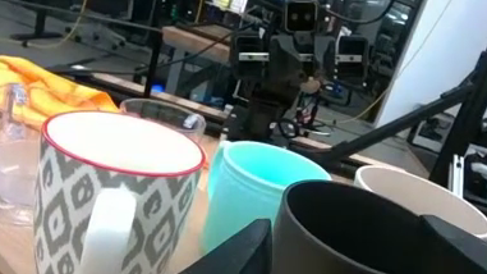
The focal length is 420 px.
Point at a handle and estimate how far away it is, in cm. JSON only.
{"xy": [109, 231], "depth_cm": 18.6}
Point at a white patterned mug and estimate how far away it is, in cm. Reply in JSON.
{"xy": [116, 186], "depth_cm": 19.2}
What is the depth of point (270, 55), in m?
0.560
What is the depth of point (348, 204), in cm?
19.8
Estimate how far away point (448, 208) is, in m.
0.279
